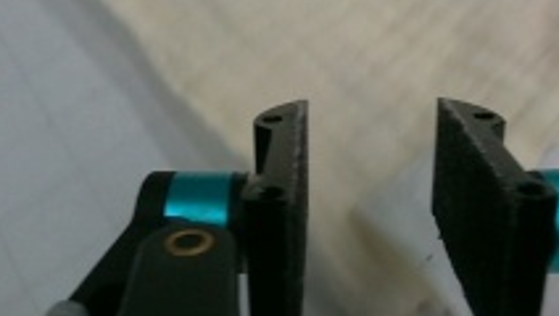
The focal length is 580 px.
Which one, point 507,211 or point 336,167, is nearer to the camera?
point 507,211

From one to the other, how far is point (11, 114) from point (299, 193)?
0.109m

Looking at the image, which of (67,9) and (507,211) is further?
(67,9)

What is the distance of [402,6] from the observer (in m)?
0.165

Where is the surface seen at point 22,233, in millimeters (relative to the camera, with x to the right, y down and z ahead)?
(-62, 18, 144)

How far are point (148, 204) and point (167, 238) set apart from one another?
0.013 metres

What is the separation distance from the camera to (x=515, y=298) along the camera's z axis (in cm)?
7.2

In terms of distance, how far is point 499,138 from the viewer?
84 millimetres

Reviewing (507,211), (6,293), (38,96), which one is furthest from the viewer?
(38,96)

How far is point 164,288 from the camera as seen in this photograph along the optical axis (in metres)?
0.064

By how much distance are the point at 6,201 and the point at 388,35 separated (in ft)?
0.362

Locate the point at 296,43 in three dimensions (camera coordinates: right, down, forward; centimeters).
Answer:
(0.5, -3.3, 16.2)

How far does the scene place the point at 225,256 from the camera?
0.068 metres

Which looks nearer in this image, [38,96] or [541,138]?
[541,138]

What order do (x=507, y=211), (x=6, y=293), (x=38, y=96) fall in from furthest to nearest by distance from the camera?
(x=38, y=96) → (x=6, y=293) → (x=507, y=211)

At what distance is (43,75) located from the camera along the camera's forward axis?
0.544ft

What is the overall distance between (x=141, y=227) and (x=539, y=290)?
0.053 metres

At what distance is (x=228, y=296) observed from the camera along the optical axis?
0.062 meters

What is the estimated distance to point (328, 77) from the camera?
15.6 centimetres

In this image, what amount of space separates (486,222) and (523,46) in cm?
9.6

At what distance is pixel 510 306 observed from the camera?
0.073 meters

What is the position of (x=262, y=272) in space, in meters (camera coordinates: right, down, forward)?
(-0.002, 0.015, 0.076)

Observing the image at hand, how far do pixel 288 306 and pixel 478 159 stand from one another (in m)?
0.034
